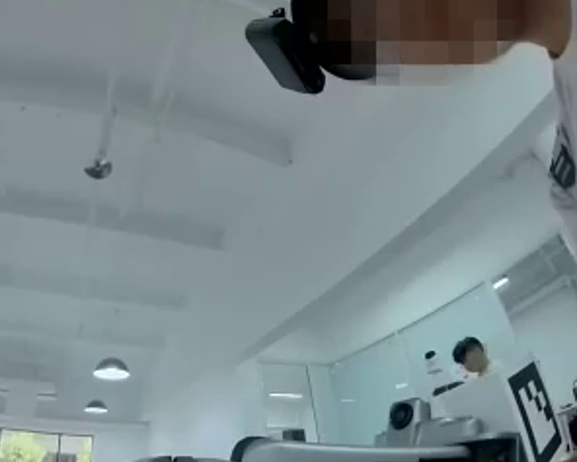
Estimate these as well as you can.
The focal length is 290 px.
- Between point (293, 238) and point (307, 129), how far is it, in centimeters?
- Roughly 116 centimeters in a straight line.
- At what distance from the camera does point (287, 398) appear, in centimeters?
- About 408 centimeters from the camera.
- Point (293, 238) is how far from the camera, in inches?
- The depth is 133 inches.
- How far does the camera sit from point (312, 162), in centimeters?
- About 350 centimeters from the camera.
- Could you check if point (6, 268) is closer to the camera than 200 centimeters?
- No.
